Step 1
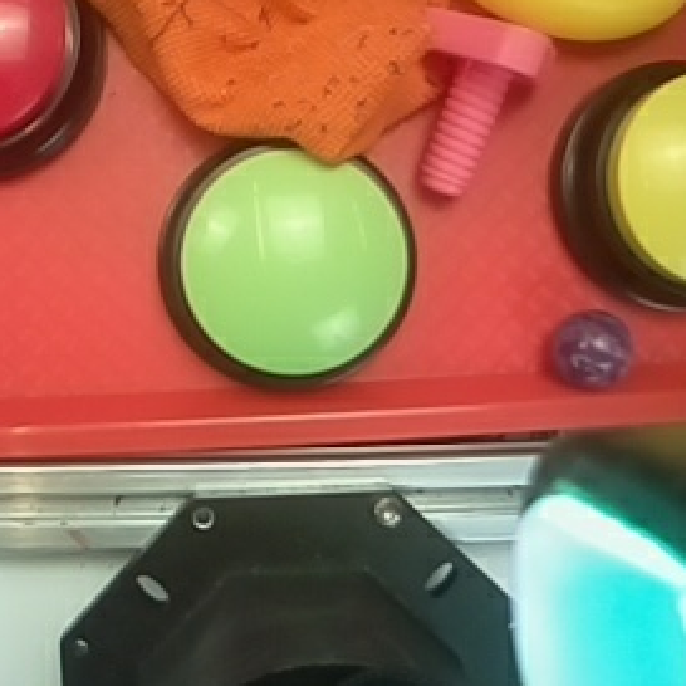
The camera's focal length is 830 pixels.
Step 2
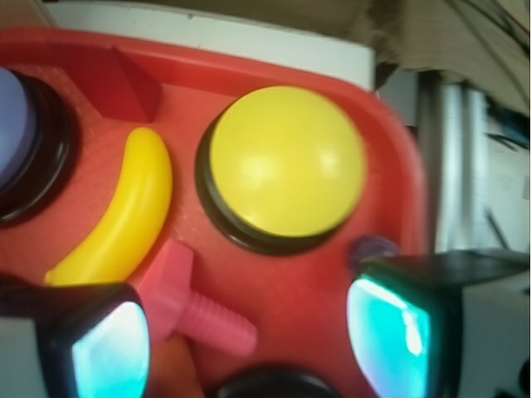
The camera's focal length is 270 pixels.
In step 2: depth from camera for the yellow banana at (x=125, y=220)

Its depth is about 120 mm.

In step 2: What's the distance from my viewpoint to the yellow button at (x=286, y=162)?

Looks like 116 mm.

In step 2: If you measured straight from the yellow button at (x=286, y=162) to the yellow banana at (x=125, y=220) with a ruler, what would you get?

The distance is about 75 mm.

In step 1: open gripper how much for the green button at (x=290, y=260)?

Somewhere near 79 mm.

